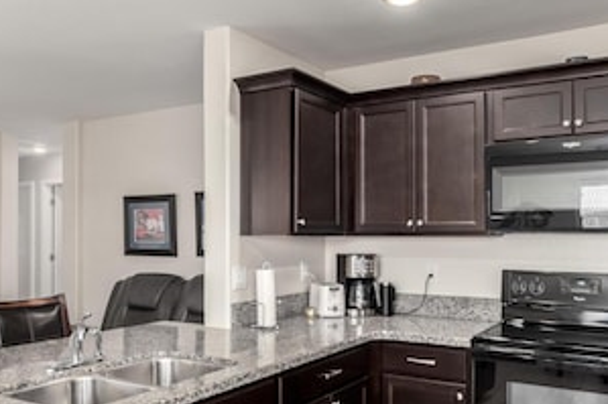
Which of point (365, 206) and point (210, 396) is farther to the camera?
point (365, 206)

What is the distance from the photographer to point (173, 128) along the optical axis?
5.16m

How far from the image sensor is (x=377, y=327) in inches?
123

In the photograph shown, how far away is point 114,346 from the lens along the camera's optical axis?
2.58 m

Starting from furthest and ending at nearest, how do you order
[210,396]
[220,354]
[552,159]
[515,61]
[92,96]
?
[92,96] > [515,61] > [552,159] > [220,354] > [210,396]

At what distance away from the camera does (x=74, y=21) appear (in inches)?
122

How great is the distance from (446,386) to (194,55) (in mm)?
2374

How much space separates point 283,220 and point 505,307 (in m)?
1.26

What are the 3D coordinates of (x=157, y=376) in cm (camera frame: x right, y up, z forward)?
(-59, -70, 235)

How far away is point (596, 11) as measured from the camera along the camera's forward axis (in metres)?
3.04

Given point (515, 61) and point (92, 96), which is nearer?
point (515, 61)

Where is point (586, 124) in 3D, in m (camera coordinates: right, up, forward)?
(1.32, 0.36, 2.91)

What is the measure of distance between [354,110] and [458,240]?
3.15 ft

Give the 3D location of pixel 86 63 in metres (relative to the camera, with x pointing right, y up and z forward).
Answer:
(-1.41, 0.88, 3.87)

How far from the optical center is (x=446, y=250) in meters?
3.55

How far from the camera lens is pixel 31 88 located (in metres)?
4.48

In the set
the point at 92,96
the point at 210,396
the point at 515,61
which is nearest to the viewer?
the point at 210,396

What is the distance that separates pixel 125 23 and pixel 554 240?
252 centimetres

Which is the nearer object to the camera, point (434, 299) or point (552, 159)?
point (552, 159)

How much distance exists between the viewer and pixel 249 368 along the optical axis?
2160 millimetres

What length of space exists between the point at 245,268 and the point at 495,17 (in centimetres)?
180

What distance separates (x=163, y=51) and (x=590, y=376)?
2.81 meters

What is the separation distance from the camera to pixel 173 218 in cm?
506
